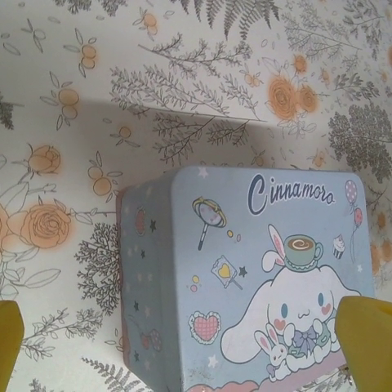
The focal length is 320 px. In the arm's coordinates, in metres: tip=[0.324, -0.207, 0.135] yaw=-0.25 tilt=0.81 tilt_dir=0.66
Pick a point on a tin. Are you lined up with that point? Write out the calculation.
Tin: at (268, 278)
Spot straight below the gripper: (71, 280)
Offset right in the image ≈ 0.088 m
Offset up in the image ≈ 0.001 m
Image right, in the arm's axes = (cos(yaw), sin(yaw)) = (cos(-0.25), sin(-0.25)) = (0.969, -0.247)
Image up, in the arm's axes = (-sin(yaw), cos(yaw)) = (0.247, 0.969)
Move = offset right * image right + offset up * image up = 0.088 * (0.969, -0.247) + 0.001 * (0.247, 0.969) = (0.086, -0.021) m
Goal = tip + move = (0.324, -0.207) + (0.086, -0.021) = (0.410, -0.228) m
Length of the move = sqrt(0.086^2 + (-0.021)^2) = 0.089 m
Lined up (within 0.02 m)? 0.089 >= 0.02, so no
